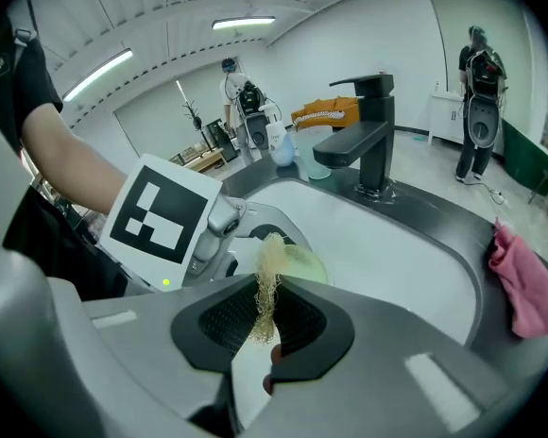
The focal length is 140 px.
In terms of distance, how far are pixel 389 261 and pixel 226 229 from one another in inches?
7.87

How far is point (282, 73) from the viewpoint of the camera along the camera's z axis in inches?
114.41

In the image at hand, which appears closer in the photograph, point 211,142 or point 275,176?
point 275,176

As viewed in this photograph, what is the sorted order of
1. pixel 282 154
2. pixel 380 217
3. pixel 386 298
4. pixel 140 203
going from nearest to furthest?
pixel 140 203, pixel 386 298, pixel 380 217, pixel 282 154

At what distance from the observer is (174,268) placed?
0.083 metres

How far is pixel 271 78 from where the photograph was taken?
3.028m

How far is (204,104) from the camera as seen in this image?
9.242ft

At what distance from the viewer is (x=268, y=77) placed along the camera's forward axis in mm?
2989

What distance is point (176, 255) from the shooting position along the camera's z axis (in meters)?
0.085

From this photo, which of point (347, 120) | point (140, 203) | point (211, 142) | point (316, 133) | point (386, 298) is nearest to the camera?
point (140, 203)

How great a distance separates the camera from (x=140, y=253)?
0.069m

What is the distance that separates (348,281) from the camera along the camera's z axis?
0.161 m

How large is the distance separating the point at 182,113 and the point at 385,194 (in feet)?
14.552

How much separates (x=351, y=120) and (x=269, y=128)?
120.43 inches

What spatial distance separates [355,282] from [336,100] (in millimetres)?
3792

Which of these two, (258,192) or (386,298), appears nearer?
(386,298)

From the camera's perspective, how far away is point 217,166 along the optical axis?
338.6cm

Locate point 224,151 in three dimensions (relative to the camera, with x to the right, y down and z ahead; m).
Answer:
(-1.251, -1.694, 3.237)

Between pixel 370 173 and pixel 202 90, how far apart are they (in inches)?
177.45

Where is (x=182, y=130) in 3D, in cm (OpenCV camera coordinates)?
(-239.8, -228.5, 292.5)

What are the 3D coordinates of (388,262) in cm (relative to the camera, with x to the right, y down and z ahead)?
(14.8, 5.9, 15.6)

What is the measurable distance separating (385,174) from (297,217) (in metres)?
0.167

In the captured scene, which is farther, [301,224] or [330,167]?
[301,224]
